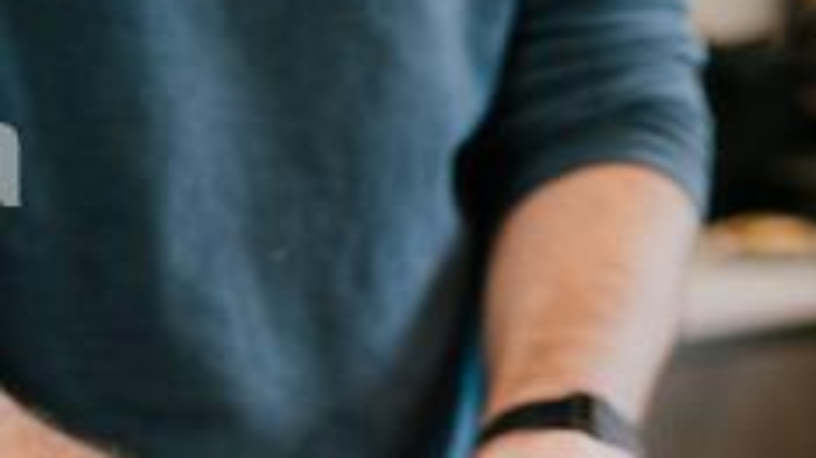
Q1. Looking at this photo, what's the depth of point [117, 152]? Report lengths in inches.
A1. 57.8 inches

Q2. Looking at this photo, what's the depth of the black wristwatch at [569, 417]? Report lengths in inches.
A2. 57.1 inches

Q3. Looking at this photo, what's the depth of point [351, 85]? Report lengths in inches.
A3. 60.4 inches

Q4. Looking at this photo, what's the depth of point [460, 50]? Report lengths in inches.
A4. 62.5 inches

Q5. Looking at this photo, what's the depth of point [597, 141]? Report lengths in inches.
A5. 65.2 inches

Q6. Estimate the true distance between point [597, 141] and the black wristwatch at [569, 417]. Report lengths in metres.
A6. 0.255 metres

